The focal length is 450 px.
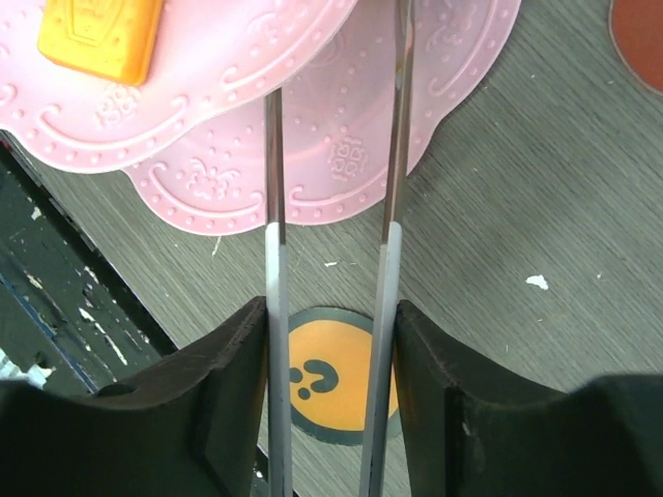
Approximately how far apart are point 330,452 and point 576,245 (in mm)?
178

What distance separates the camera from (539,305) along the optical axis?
8.66 inches

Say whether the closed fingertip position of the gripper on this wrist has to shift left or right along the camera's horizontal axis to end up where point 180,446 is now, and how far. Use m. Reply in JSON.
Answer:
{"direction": "left", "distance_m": 0.021}

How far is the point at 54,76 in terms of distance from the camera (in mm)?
148

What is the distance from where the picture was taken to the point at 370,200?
21.2cm

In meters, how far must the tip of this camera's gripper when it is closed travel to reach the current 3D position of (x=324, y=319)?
0.105

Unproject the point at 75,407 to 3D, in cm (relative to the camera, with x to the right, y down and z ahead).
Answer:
(-2.4, 1.5, 4.2)

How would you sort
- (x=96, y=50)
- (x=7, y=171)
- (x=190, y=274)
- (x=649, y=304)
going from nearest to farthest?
(x=96, y=50) < (x=649, y=304) < (x=190, y=274) < (x=7, y=171)

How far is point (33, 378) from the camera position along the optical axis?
1.048 feet

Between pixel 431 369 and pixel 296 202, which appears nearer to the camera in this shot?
pixel 431 369

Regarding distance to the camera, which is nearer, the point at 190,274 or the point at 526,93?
the point at 526,93

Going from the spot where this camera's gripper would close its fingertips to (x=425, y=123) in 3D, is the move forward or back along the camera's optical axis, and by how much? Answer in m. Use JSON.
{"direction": "forward", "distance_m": 0.055}

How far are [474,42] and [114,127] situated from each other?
0.485 feet

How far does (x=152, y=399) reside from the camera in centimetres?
6.6

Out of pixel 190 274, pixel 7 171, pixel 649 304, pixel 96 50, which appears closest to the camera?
pixel 96 50

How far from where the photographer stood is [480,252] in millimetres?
224

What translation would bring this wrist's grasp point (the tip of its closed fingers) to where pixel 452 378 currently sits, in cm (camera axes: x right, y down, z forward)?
(2.2, 0.3, -7.0)

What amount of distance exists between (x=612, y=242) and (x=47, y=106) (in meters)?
0.237

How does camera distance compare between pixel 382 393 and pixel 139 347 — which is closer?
pixel 382 393

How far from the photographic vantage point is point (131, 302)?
0.961 feet

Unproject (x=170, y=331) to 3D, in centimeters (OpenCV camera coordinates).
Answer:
(-10.2, 5.3, 28.5)

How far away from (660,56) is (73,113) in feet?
0.769

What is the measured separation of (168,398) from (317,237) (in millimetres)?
185

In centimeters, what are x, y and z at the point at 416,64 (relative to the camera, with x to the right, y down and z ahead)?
(4.0, -8.5, 20.7)

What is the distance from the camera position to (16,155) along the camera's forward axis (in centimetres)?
31.4

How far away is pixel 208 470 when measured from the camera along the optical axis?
3.09 inches

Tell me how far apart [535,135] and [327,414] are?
0.612 feet
